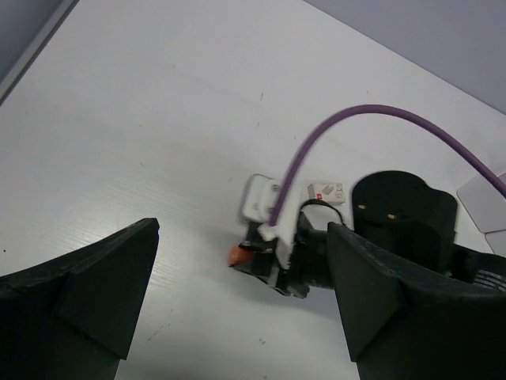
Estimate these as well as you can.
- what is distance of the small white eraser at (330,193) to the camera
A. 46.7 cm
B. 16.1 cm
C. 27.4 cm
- A
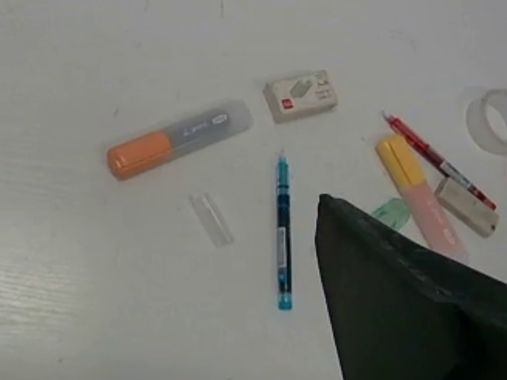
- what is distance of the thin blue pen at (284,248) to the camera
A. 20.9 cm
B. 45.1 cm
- B
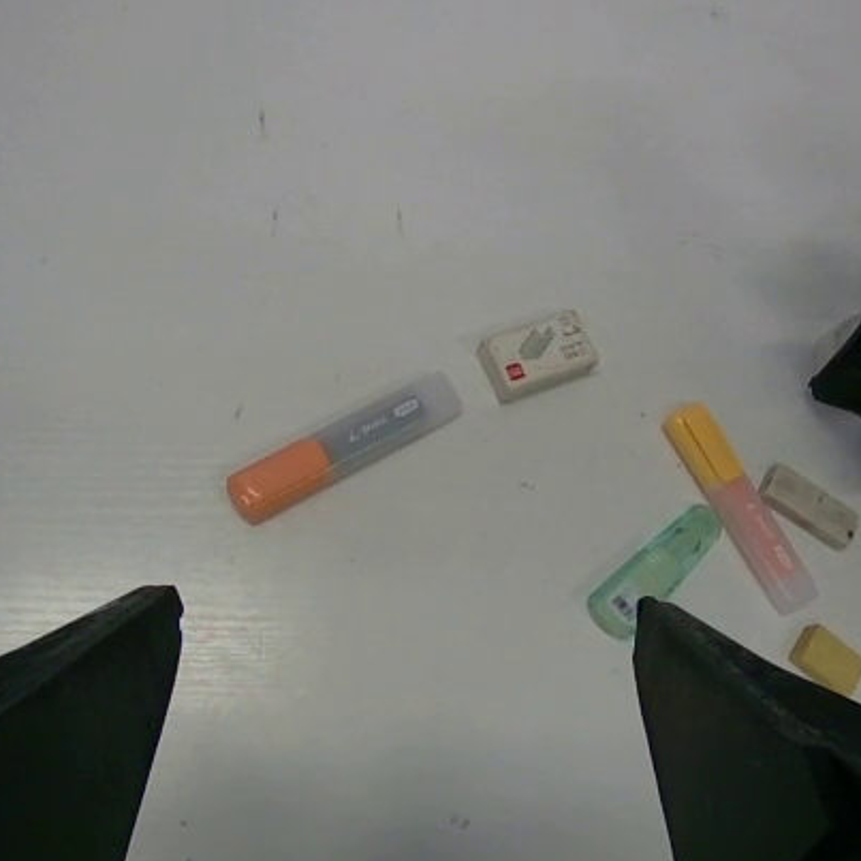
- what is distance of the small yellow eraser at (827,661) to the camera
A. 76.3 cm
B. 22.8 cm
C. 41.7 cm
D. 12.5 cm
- C
